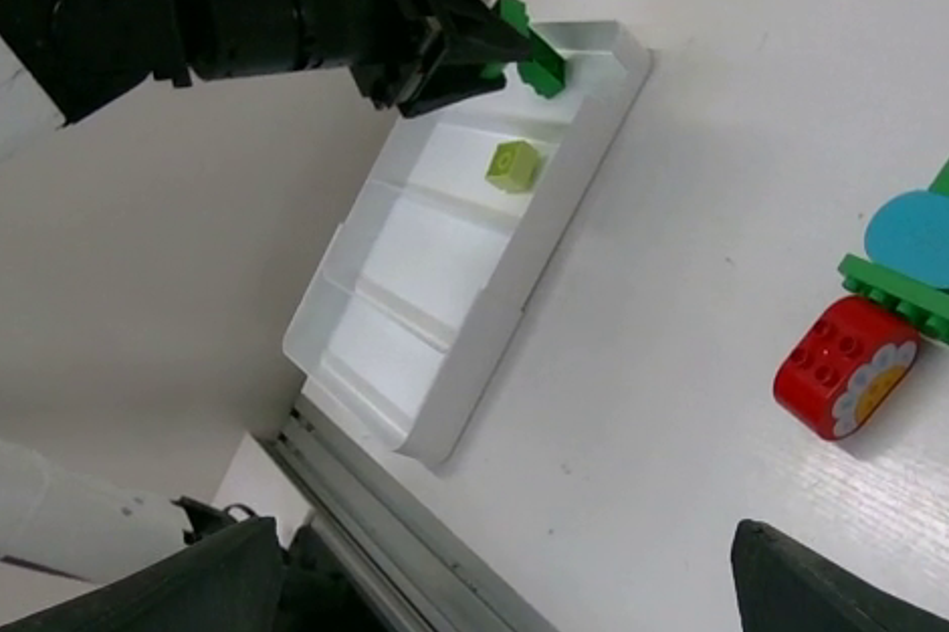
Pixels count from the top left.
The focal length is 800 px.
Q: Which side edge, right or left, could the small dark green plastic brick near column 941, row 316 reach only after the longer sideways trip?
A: left
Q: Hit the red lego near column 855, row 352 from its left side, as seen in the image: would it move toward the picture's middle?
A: no
